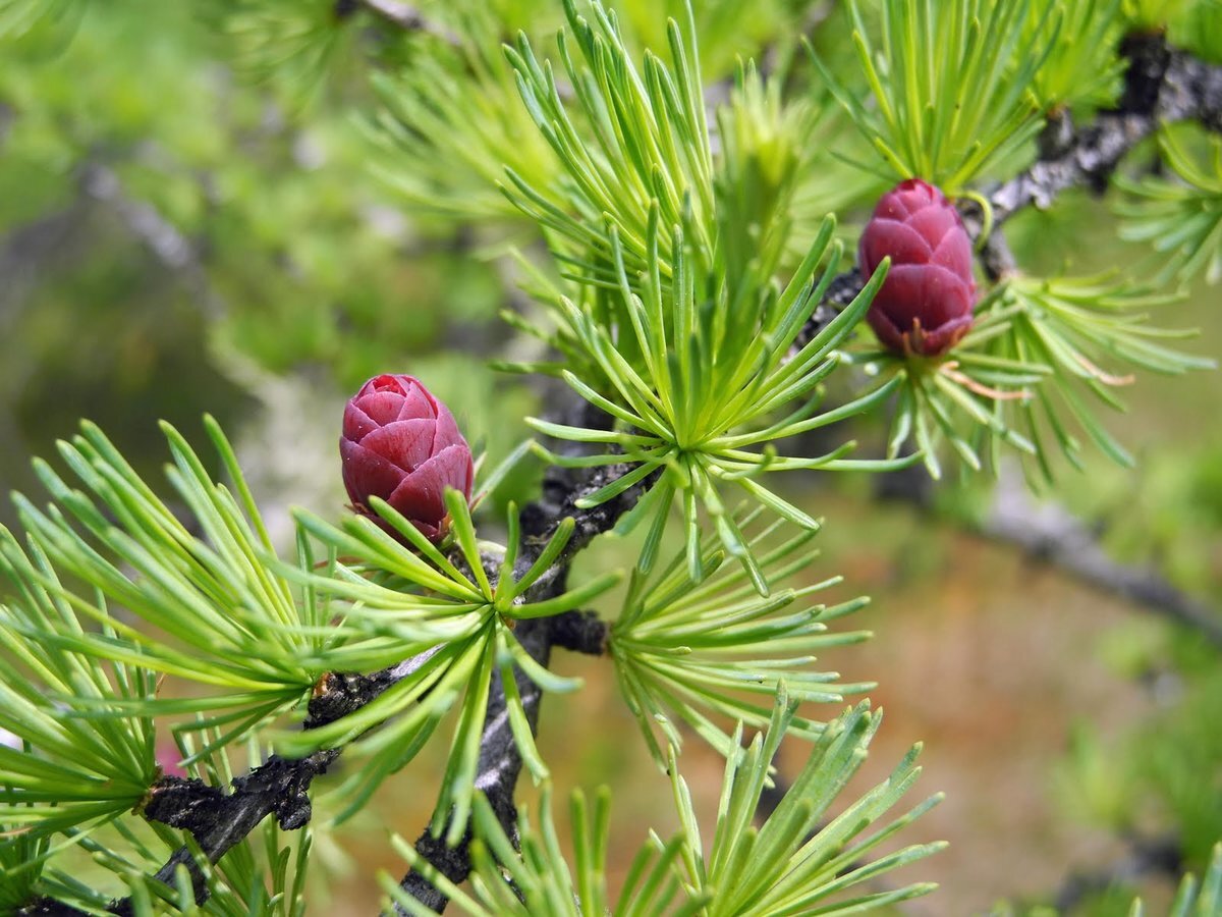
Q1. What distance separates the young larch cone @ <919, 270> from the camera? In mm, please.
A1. Somewhere near 81 mm.

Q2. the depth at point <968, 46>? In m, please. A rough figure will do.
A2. Around 0.08 m.

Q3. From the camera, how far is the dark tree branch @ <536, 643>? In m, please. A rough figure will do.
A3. Looks like 0.08 m.

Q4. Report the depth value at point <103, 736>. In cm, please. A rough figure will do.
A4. Point <103, 736> sits about 7 cm away.

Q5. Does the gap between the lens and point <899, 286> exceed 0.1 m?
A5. nope

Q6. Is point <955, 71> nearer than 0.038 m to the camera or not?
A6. nope

